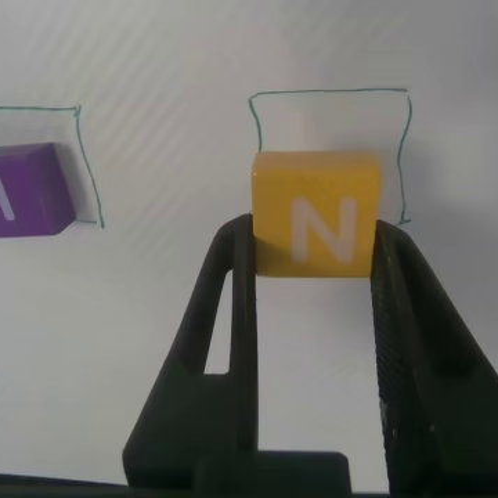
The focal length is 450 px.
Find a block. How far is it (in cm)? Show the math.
Pixel: (314, 187)
Opposite edges: (316, 151), (316, 275)
Span in pixels = 275 - 151 = 124 px
True span ~ 3.3 cm
Distance from the camera = focal length * true span / span in pixels = 450 * 3.3 / 124 = 12.0 cm
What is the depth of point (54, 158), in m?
0.15
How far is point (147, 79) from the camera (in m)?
0.14
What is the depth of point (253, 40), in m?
0.14
